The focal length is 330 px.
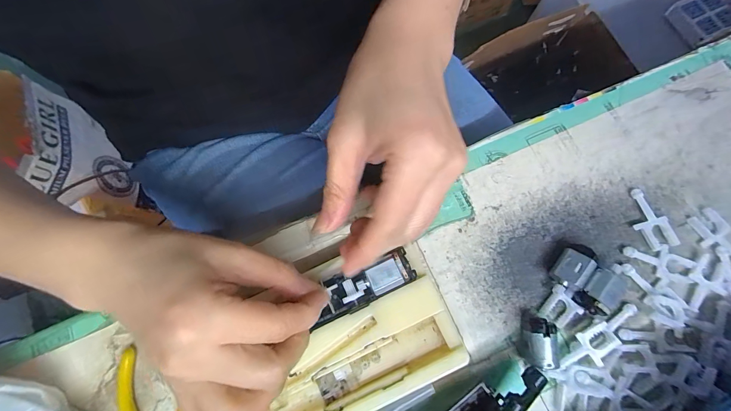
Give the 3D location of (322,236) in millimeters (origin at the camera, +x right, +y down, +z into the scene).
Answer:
(-30, 22, 234)

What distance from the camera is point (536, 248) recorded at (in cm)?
22.4

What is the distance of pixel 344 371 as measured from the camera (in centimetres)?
19.8

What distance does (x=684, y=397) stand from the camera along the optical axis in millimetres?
193

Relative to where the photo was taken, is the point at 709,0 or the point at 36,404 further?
the point at 709,0

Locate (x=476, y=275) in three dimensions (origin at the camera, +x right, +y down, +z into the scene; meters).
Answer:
(0.074, 0.047, 0.222)

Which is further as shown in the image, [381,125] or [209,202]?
[209,202]

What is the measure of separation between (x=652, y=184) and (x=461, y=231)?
0.135 meters

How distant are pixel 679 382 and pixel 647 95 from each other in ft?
0.633

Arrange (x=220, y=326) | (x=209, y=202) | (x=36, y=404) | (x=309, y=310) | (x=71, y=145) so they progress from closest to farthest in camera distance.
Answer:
(x=220, y=326)
(x=309, y=310)
(x=36, y=404)
(x=209, y=202)
(x=71, y=145)

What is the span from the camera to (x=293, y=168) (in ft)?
0.972

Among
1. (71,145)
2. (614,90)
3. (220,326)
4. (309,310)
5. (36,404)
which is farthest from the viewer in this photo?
(71,145)

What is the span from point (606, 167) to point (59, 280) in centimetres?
34.4

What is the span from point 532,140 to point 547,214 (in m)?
0.054

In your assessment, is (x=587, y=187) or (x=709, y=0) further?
(x=709, y=0)

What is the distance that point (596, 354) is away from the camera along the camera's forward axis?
199mm

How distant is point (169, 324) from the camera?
0.139 metres

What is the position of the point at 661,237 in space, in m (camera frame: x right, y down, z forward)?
(0.193, 0.021, 0.217)

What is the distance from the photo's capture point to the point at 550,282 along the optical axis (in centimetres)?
21.9

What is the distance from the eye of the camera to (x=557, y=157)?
0.235 m

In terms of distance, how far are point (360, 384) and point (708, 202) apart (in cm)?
25.8

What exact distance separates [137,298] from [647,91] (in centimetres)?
34.7

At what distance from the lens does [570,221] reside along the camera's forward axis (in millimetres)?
227
